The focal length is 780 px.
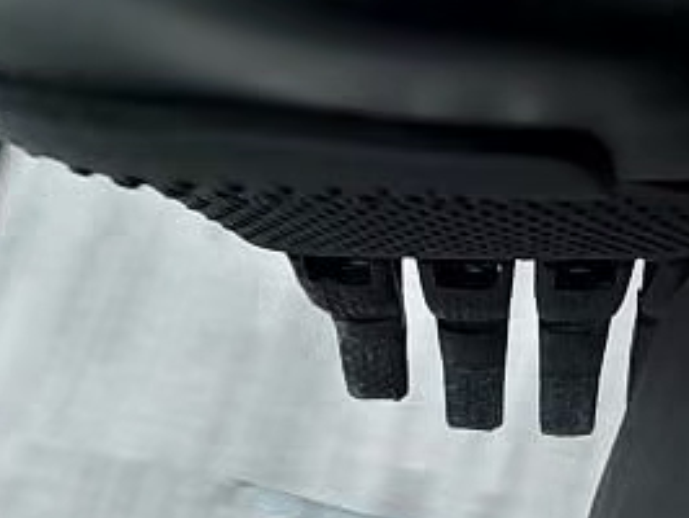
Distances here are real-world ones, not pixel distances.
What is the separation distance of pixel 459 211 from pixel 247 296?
65.1 cm

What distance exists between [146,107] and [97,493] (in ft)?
2.263

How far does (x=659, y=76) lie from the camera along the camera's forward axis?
50 millimetres

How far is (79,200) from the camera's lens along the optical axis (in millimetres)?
817

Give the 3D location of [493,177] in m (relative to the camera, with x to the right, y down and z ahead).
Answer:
(0.011, -0.006, 0.061)

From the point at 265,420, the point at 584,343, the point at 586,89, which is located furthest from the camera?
the point at 265,420

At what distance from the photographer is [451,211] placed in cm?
7.4

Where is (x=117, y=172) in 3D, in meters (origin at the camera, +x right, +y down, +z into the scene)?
(-0.017, -0.006, 0.071)

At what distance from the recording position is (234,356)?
2.293 feet

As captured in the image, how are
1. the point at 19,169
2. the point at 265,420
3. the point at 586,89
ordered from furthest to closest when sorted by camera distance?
the point at 19,169 → the point at 265,420 → the point at 586,89

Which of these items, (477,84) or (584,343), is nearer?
(477,84)

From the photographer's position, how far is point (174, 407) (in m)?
0.700

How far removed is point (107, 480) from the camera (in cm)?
69.4

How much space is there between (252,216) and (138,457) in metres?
0.652

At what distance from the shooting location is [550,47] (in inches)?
1.99

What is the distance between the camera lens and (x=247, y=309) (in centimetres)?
71.2

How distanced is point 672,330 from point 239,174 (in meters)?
0.037

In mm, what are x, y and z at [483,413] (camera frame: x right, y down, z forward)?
(32, 37, 185)

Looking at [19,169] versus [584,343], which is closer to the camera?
[584,343]

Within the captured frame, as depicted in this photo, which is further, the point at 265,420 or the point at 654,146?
the point at 265,420

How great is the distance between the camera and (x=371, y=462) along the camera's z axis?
0.619 meters

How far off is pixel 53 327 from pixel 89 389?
0.072 m
